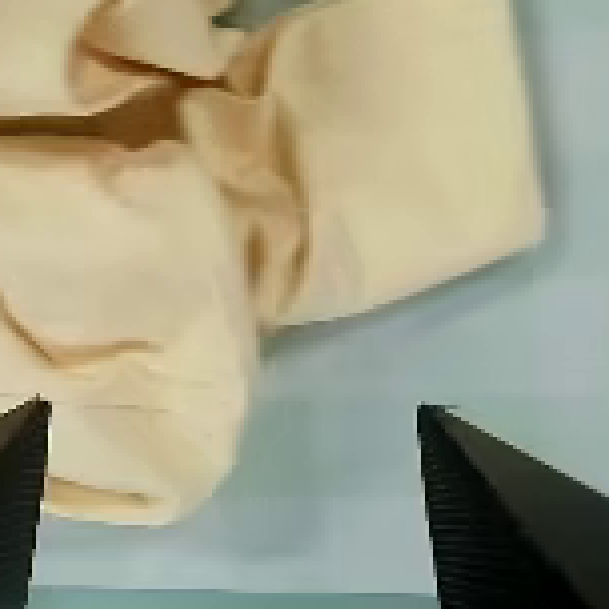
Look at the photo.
Input: Are the camera and point 350,150 separated by more than 58 centimetres? True or false?
Output: False.
Input: Please report the distance between the lens and point 306,146. (in cm)
Output: 29.9 centimetres.
Input: distance camera point 282,58
(in cm)
Output: 29.6 centimetres.
